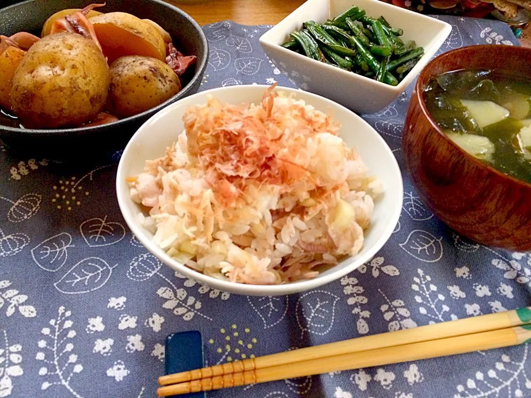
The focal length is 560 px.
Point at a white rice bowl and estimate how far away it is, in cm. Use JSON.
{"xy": [256, 222], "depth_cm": 23.3}
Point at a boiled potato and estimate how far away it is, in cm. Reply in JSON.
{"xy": [60, 82], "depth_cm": 26.8}
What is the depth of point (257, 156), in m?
0.236
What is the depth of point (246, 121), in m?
0.243
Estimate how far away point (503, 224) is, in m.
0.235
